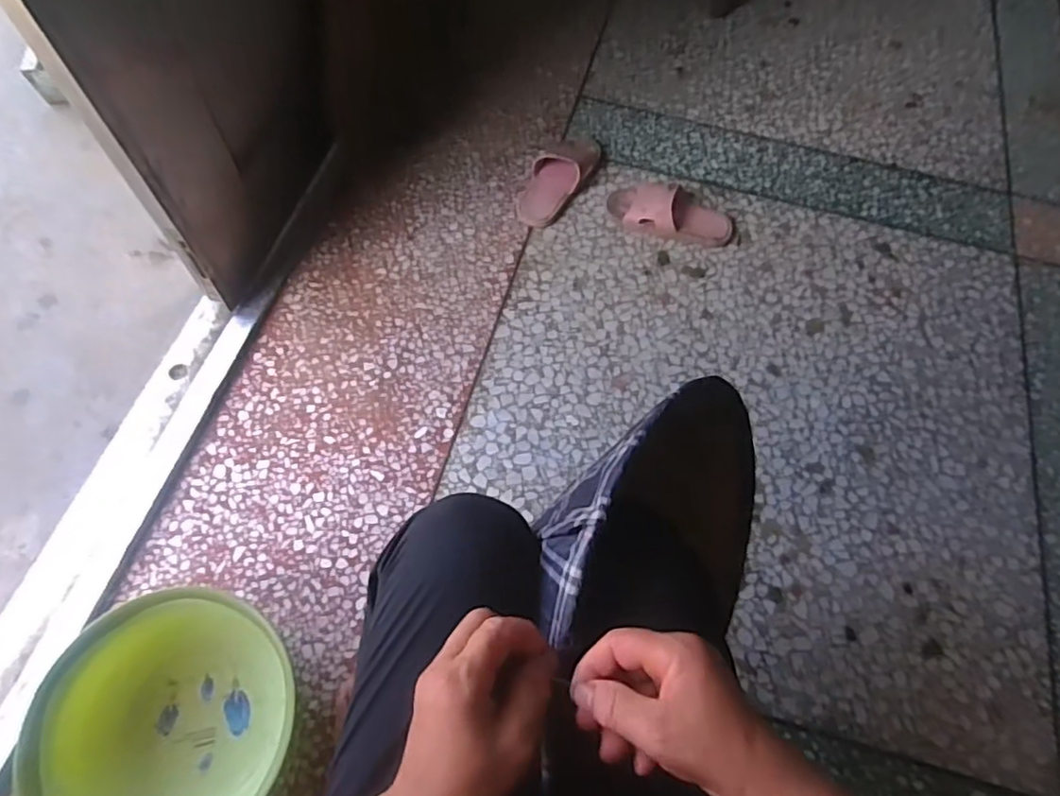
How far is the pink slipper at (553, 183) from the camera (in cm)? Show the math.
Edges: (589, 139), (525, 224)
Real size parallel to the image plane ≈ 18.6 cm
Size in pixels = √((589 − 525)² + (224 − 139)²) = 106 px
Focal length ≈ 620 px
Distance from the camera = focal length × real size ÷ size in pixels = 620 × 18.6 ÷ 106 = 108.8 cm
